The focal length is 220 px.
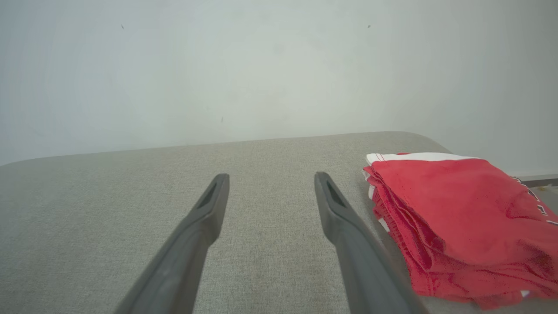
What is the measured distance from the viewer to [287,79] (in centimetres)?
55.7

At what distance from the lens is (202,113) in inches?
23.55

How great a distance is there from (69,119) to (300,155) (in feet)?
2.266

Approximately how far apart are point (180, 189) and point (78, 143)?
0.576 m

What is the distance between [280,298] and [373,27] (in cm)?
59.8

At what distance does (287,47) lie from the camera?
52.1 centimetres

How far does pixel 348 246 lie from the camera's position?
0.236ft

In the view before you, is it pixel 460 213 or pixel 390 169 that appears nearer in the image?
pixel 460 213

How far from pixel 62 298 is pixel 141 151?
31.9 cm

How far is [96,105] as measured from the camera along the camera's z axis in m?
0.578

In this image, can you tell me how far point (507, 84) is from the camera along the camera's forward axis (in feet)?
1.861

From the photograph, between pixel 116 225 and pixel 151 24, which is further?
pixel 151 24

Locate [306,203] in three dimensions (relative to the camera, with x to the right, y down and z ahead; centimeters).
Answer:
(3.4, 4.0, 27.8)

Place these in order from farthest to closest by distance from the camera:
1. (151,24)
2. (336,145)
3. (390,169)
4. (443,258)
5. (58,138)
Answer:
(58,138) > (151,24) > (336,145) > (390,169) > (443,258)

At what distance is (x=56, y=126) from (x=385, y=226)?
2.896ft

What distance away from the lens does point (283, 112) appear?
60.1 centimetres

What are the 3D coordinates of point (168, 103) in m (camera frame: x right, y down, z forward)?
(-0.306, -0.192, 0.581)

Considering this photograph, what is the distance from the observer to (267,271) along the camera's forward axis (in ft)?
0.682

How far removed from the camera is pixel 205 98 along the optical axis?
1.894ft

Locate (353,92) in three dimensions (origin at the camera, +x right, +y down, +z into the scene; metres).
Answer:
(0.199, -0.219, 0.577)

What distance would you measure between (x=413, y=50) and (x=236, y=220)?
1.960 feet

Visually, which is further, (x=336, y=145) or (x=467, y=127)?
(x=467, y=127)

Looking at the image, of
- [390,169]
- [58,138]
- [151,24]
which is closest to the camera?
[390,169]
